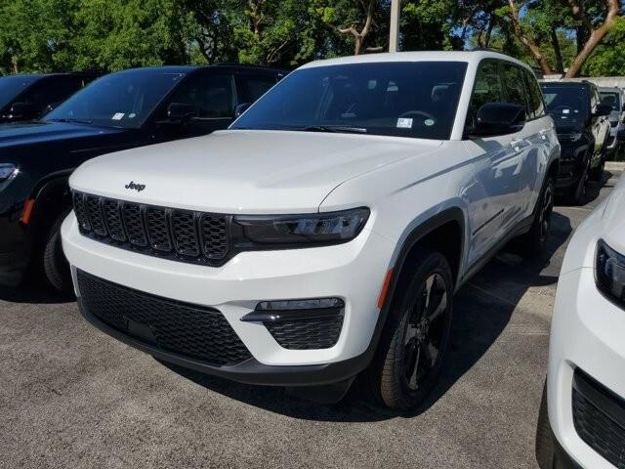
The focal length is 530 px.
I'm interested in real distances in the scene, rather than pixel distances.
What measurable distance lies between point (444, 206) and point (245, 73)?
3.71 meters

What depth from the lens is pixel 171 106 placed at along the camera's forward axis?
14.3 ft

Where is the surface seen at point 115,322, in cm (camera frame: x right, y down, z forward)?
(-93, 42, 251)

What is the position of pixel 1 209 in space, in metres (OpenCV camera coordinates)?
(-1.93, -0.15, 3.30)

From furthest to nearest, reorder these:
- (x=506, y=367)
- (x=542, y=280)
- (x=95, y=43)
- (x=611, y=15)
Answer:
(x=95, y=43) > (x=611, y=15) > (x=542, y=280) > (x=506, y=367)

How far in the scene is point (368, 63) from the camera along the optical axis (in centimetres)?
368

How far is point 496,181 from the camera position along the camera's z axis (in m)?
3.27

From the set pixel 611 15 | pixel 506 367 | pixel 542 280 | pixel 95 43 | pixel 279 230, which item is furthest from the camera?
pixel 95 43

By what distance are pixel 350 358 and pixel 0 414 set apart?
1.77 m

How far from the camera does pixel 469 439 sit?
243 centimetres

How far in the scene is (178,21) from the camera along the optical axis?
21.9 m

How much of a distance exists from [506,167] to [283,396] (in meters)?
2.04

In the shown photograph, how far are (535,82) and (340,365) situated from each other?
13.3ft

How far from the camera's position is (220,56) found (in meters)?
25.6

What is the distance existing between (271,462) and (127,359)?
1257 mm

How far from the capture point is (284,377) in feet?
6.84

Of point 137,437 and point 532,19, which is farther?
point 532,19

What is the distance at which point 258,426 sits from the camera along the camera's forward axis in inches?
98.7

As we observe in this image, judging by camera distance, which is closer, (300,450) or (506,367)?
(300,450)

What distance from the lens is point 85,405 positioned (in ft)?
8.68

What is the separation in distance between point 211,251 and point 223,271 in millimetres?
114

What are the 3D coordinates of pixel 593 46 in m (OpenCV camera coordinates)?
(9.82, -6.58, 18.62)

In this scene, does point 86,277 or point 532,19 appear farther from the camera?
point 532,19
